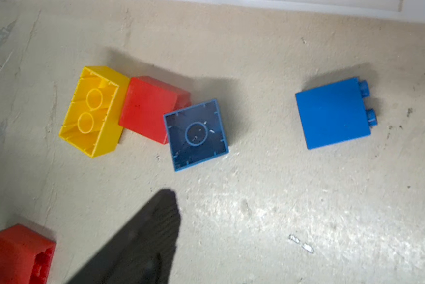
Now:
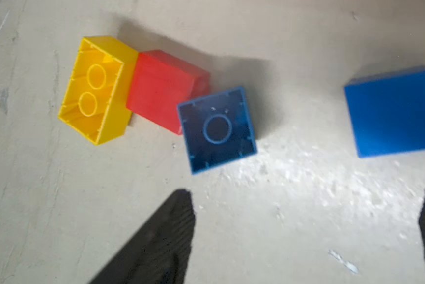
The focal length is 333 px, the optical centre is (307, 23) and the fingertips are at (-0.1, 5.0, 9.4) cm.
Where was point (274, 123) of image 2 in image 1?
[243, 131]
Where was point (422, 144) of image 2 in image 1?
[354, 135]
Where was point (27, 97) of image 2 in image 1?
[25, 125]
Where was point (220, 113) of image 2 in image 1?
[198, 121]
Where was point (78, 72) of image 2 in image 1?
[79, 96]
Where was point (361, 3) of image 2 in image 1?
[308, 30]
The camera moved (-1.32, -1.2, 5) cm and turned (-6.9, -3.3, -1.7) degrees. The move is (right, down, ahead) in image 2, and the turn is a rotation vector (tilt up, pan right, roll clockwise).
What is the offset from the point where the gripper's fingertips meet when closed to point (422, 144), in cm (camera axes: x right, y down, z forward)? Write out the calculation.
In image 1: (354, 135)
Lens distortion: small
Corrected for the turn = (354, 135) rotated by (6.9, 3.3, 1.7) degrees = (369, 94)
Shift in x = 369 - 422 = -53 px
Pixels from centre = 369 - 307 = 62 px
Depth = (focal length · move right - pixels from centre · move ahead) / shift = (333 · (-1.32) - 62 · 5) / (-53) = (-439.56 - 310) / (-53) = -749.56 / (-53) = 14.1 cm
Right of the camera ≈ 4.9 cm
Down from the camera ≈ 4.8 cm
From the fingertips = (right, down, depth) - fingertips = (4.9, 4.8, 14.1) - (-0.1, 5.0, 9.4) = (5.0, -0.2, 4.7) cm
If I closed now, would that point be between the fingertips? no
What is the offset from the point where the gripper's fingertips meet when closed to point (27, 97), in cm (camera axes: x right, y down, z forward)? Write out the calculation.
In image 1: (25, 125)
Lens distortion: small
Corrected for the turn = (25, 125) rotated by (6.9, 3.3, 1.7) degrees = (61, 72)
Shift in x = 61 - 27 = 34 px
Pixels from centre = 61 - 307 = -246 px
Depth = (focal length · move right - pixels from centre · move ahead) / shift = (333 · (-1.32) - (-246) · 5) / 34 = (-439.56 - (-1230)) / 34 = 790.44 / 34 = 23.2 cm
Right of the camera ≈ -19.6 cm
Down from the camera ≈ 4.8 cm
From the fingertips = (right, down, depth) - fingertips = (-19.6, 4.8, 23.2) - (-0.1, 5.0, 9.4) = (-19.5, -0.2, 13.8) cm
If I closed now, would that point be between the fingertips? no
